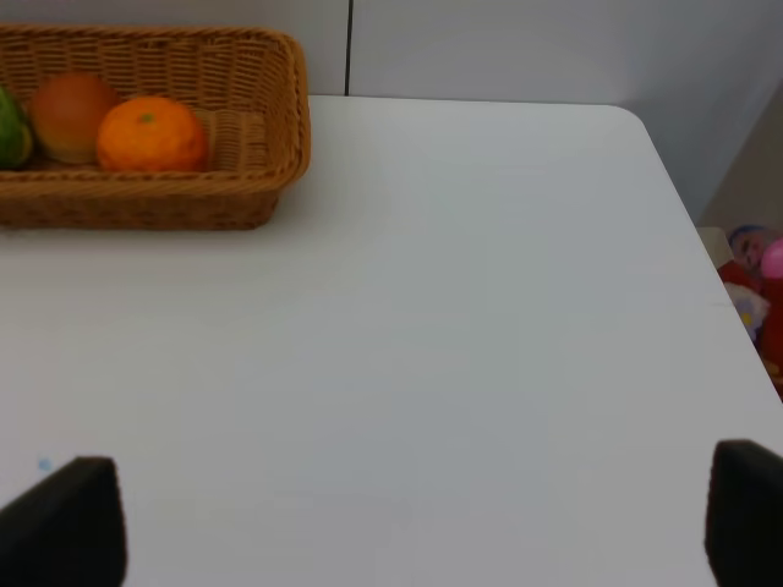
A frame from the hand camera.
- the tan basket near 263,196 left-right relation to gripper: left
- the tan basket near 263,196 forward separation from fingertips along the gripper's pointing direction (cm): 38
